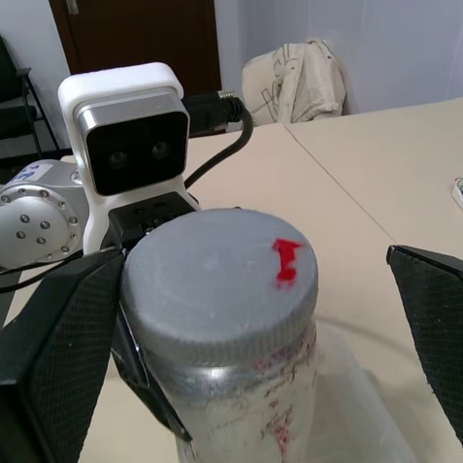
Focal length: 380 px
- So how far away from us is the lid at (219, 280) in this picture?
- 9.1 centimetres
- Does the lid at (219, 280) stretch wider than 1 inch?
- Yep
